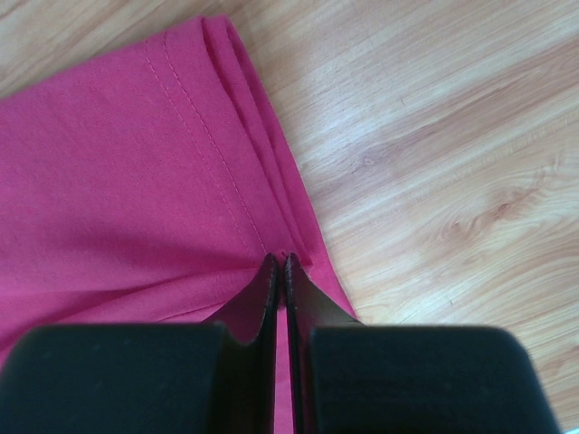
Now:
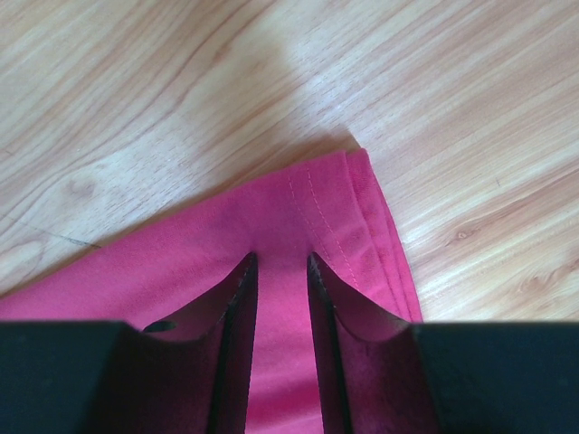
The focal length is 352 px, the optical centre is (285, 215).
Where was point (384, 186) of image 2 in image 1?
[276, 91]
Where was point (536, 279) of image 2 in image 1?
[457, 226]
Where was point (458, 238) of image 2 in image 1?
[365, 164]
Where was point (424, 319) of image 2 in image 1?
[333, 263]
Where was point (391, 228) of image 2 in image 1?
[286, 141]
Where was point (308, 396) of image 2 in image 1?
hidden
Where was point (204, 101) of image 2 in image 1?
out of view
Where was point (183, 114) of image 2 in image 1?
out of view
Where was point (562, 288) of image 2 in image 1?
[487, 240]
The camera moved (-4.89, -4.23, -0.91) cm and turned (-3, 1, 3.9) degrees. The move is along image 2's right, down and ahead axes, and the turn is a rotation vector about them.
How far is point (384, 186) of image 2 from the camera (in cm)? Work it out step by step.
In image 1: (276, 91)
Lens distortion: small
Without the rotation = (276, 91) rotated by (3, -1, -3.9) degrees = (260, 71)
Shift in x = 260 - 384 = -124 px
Pixels from centre = 260 - 285 = -25 px
Depth = (focal length × move right - pixels from centre × move ahead) / shift = (352 × (-4.89) - (-25) × (-0.91)) / (-124) = (-1721.28 - 22.75) / (-124) = -1744.03 / (-124) = 14.1 cm
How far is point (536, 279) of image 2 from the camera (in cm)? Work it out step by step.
In image 1: (457, 226)
Lens distortion: small
Without the rotation = (457, 226) rotated by (3, -1, -3.9) degrees = (449, 196)
Shift in x = 449 - 536 = -87 px
Pixels from centre = 449 - 285 = 164 px
Depth = (focal length × move right - pixels from centre × move ahead) / shift = (352 × (-4.89) - 164 × (-0.91)) / (-87) = (-1721.28 - (-149.24)) / (-87) = -1572.04 / (-87) = 18.1 cm
